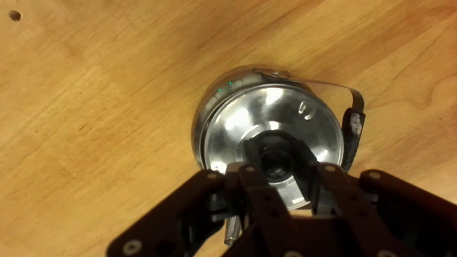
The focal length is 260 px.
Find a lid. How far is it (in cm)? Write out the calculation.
Position in the image: (270, 106)
Edges: (205, 131), (338, 121)
Apparent span = sqrt((338 - 205)**2 + (131 - 121)**2) = 133 px
Physical span ~ 9.1 cm
Depth = focal length * physical span / apparent span = 260 * 9.1 / 133 = 17.8 cm
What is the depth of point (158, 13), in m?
0.232
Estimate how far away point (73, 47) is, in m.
0.240
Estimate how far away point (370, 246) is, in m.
0.072
